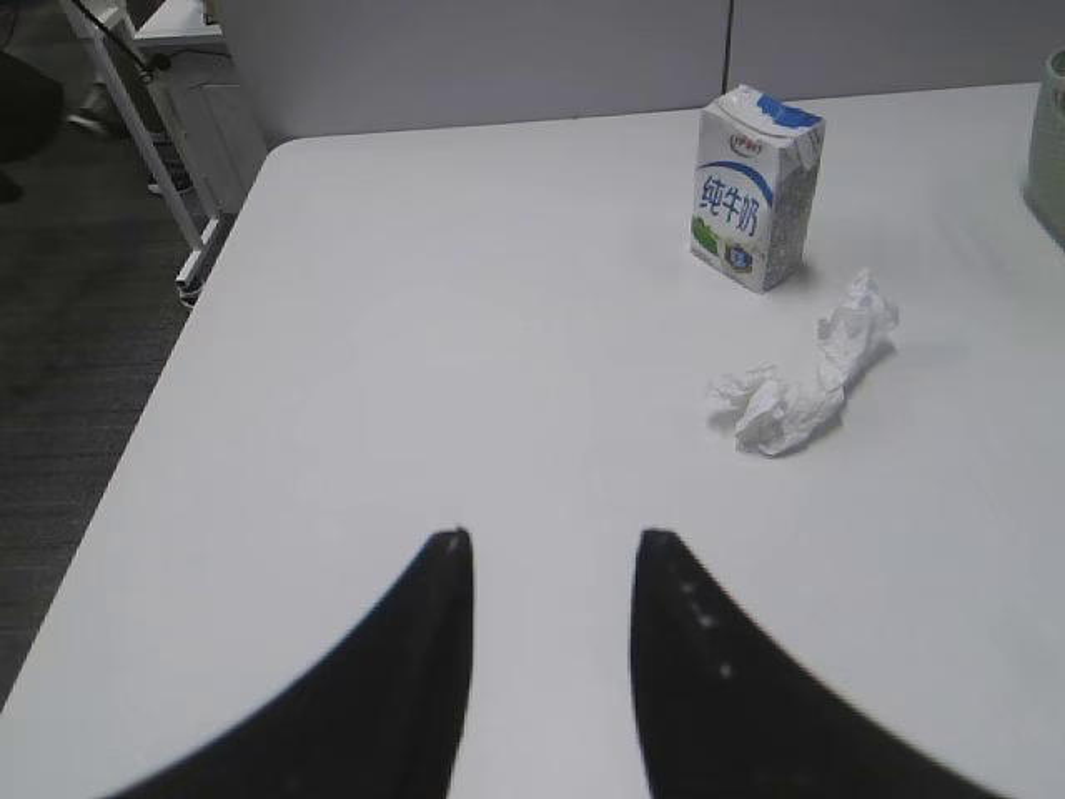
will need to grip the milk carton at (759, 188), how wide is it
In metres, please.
Roughly 0.070m.

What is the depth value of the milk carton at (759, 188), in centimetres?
46.5cm or so.

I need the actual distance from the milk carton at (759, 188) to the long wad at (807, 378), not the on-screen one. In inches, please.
It comes to 4.4in.

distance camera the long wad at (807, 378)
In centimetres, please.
Its depth is about 45.7cm.

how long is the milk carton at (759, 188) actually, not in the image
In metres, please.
Looks like 0.112m.

